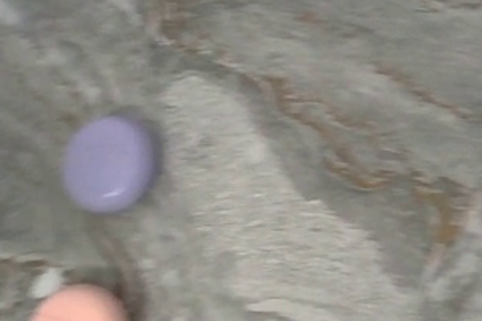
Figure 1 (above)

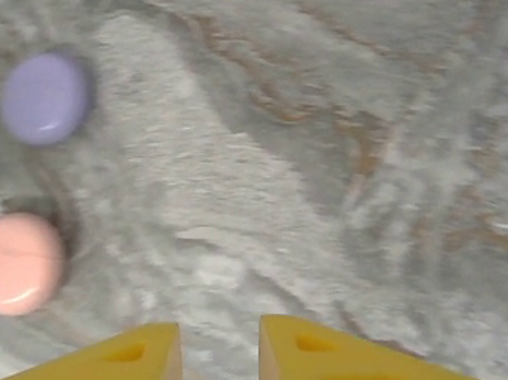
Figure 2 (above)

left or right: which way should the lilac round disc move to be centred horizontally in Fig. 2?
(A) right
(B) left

A

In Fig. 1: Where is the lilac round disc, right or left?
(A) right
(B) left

B

